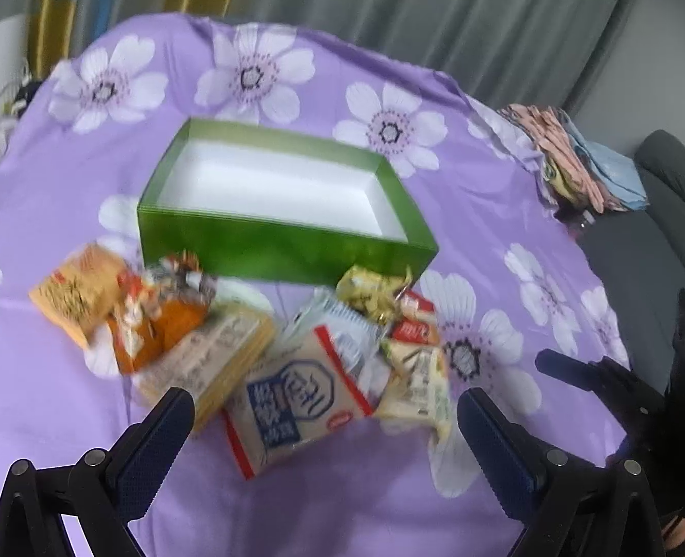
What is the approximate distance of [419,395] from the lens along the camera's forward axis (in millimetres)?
217

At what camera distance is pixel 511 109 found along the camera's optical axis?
2.444 feet

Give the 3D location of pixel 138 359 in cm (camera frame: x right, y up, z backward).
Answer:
(-12.8, -4.9, -16.4)

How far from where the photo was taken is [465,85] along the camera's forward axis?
0.976 metres

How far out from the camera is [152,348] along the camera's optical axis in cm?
17.8

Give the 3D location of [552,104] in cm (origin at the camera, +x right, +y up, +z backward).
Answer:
(96.4, 80.6, -104.4)

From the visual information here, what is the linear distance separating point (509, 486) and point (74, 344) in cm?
26.7

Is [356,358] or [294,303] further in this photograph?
[294,303]

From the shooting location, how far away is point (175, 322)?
7.67 inches

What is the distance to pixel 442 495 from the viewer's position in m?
0.193

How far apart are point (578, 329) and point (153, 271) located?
2.161 ft

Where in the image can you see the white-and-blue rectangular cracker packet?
(297, 401)

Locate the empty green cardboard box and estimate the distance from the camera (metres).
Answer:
(279,248), 0.255 metres

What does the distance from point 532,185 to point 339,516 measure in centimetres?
82.4

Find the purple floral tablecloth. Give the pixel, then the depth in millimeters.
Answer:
(484,214), 584 millimeters

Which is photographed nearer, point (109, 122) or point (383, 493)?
point (383, 493)

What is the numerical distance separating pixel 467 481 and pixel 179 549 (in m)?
0.220

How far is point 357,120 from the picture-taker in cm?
57.3

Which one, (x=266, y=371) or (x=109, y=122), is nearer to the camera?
(x=266, y=371)

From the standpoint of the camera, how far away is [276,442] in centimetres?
17.3
